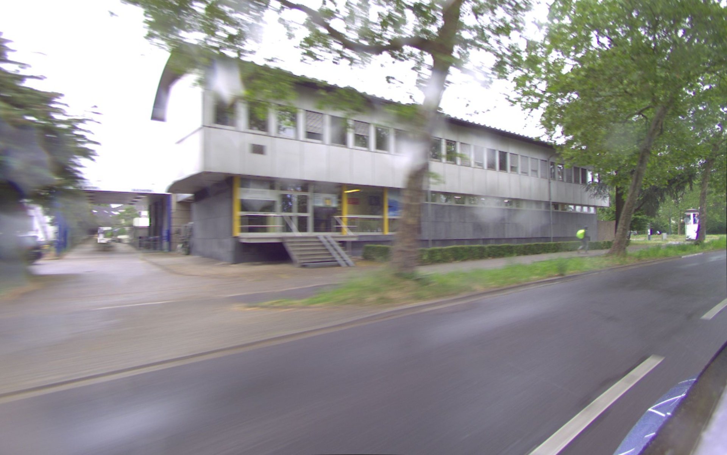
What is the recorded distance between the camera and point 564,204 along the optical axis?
34865mm

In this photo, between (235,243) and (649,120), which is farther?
(649,120)

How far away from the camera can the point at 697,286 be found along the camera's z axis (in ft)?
30.1

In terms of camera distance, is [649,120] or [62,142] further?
[649,120]

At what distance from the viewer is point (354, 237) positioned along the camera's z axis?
771 inches

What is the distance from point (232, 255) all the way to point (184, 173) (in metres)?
4.39

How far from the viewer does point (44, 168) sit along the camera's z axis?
13.4 metres

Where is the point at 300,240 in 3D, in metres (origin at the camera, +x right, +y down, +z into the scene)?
(-2.64, 0.76, 17.12)

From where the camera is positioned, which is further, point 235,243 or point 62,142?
point 235,243

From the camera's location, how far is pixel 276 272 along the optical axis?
13.6 meters

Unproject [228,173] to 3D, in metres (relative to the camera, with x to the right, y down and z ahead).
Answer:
(-5.86, -2.16, 16.94)

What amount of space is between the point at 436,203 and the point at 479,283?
16.2 metres

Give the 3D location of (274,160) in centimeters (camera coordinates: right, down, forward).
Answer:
(-400, -287, 1784)

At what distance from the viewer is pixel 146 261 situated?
2080cm

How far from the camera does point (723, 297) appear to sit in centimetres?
781

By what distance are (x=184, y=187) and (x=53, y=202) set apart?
673 cm

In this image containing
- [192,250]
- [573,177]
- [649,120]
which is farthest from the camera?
[573,177]

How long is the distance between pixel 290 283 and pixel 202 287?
2428 mm

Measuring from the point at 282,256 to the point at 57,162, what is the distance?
9.34m

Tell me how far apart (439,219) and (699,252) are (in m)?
14.2

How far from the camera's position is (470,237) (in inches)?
1059

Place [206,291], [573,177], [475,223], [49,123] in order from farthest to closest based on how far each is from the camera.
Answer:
[573,177]
[475,223]
[49,123]
[206,291]

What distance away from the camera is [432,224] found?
24.6 m
